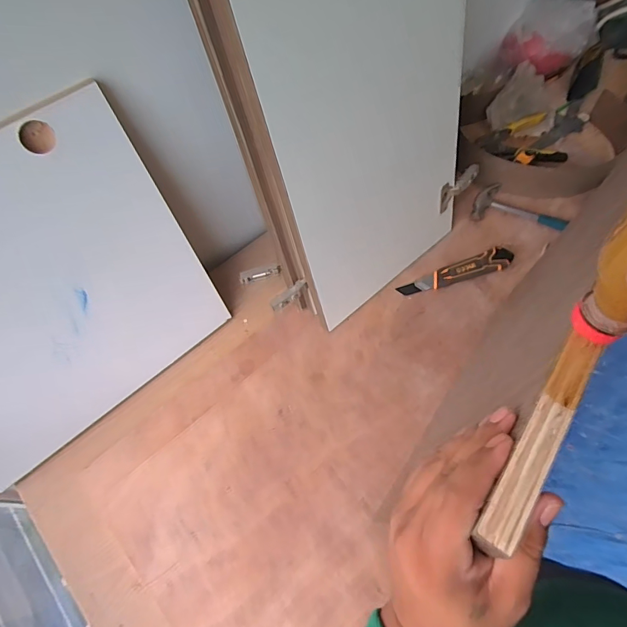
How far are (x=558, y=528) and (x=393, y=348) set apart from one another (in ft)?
2.85

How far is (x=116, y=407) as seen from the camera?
73.8 cm

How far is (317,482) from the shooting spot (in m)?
0.66

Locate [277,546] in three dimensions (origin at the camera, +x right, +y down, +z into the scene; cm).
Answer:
(-5.4, 34.5, 62.1)

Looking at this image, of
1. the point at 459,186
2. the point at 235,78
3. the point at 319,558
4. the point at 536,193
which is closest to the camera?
the point at 235,78

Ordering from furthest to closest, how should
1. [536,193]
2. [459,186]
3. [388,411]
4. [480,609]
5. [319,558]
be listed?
1. [536,193]
2. [459,186]
3. [388,411]
4. [319,558]
5. [480,609]

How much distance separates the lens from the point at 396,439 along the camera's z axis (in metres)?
0.69

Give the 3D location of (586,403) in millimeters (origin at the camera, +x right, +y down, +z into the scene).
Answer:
(856, 282, 1319)

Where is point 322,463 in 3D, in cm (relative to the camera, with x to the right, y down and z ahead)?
(1.4, 24.0, 67.2)

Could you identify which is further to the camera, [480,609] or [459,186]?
[459,186]

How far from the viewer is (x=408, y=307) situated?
31.04 inches

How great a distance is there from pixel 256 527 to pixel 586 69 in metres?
1.22

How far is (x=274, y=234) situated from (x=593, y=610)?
53.8 cm

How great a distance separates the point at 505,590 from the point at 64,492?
25.50 inches

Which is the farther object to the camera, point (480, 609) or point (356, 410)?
point (356, 410)

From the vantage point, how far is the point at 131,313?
0.65 meters

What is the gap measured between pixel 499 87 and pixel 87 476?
112.9cm

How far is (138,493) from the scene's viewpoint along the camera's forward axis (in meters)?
0.65

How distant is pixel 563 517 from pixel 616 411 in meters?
0.37

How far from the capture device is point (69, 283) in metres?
0.57

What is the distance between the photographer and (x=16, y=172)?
1.656 feet

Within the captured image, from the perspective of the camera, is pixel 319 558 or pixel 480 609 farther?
pixel 319 558

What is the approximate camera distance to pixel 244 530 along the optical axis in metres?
0.63
